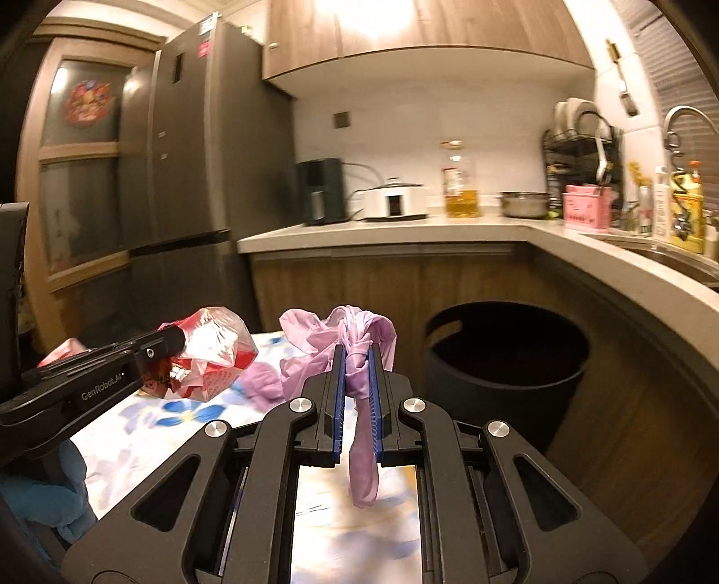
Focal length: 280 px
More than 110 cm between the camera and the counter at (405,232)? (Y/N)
N
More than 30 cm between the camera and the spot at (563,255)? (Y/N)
Y
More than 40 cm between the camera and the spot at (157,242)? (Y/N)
Y
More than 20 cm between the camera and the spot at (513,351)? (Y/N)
Y
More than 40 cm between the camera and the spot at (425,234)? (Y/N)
Y
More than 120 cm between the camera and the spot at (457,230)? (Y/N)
N
